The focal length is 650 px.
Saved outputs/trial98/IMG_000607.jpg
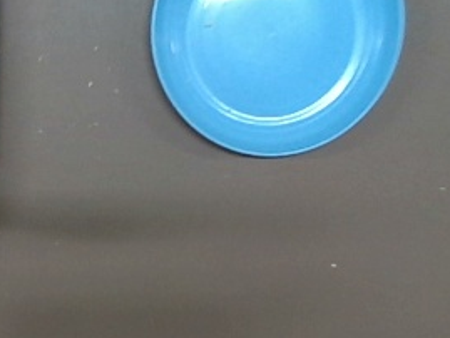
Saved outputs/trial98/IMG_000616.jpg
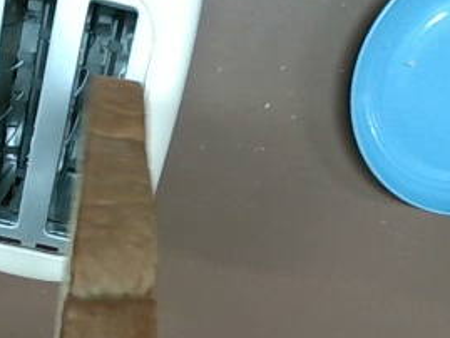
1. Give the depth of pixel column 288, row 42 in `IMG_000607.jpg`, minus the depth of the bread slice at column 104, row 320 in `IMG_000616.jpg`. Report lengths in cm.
43.2 centimetres
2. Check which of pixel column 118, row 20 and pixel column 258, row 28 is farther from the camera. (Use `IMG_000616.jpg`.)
pixel column 258, row 28
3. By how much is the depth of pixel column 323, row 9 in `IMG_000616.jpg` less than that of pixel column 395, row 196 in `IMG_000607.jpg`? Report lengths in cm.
9.6 centimetres
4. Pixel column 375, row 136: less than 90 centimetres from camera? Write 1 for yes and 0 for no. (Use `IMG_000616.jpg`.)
1
